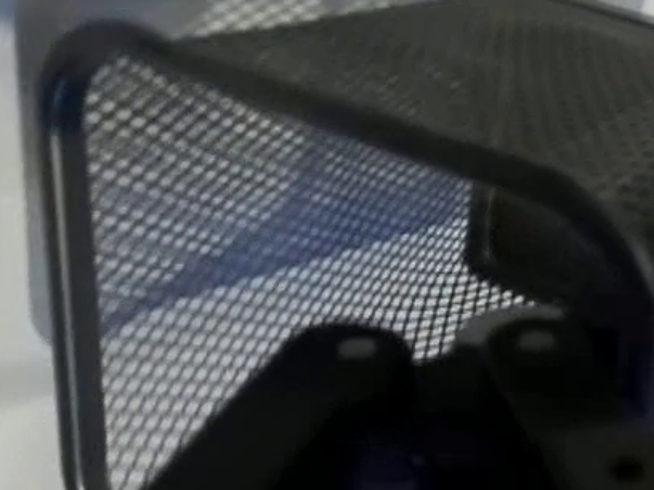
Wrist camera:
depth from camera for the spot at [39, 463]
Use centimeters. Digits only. 25.9
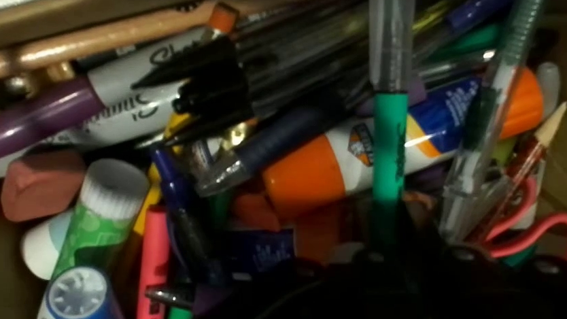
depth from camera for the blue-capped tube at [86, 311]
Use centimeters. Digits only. 14.9
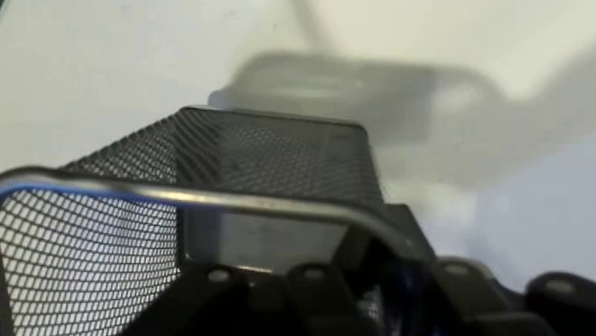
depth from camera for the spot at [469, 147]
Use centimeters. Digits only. 23.5
